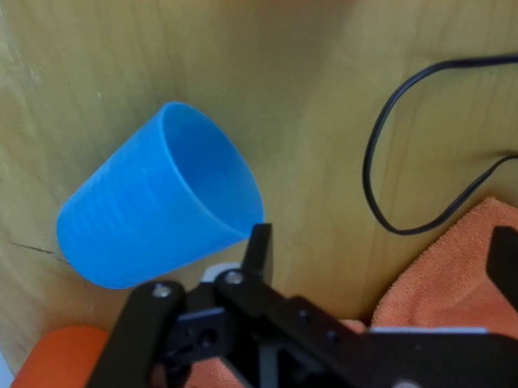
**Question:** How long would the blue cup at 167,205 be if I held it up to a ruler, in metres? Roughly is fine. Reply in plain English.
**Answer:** The estimated length of the blue cup at 167,205 is 0.10 m.

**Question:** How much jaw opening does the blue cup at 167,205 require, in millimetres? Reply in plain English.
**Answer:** The estimated width of the blue cup at 167,205 is 64 mm.

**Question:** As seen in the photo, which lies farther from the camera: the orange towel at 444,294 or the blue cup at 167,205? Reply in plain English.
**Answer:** Checking the orange towel at 444,294 against the blue cup at 167,205, the farther from the camera turns out to be the orange towel.

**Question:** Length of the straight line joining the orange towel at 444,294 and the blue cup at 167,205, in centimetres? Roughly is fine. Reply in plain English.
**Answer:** Taking depth into account, the orange towel at 444,294 and the blue cup at 167,205 are 23 cm apart.

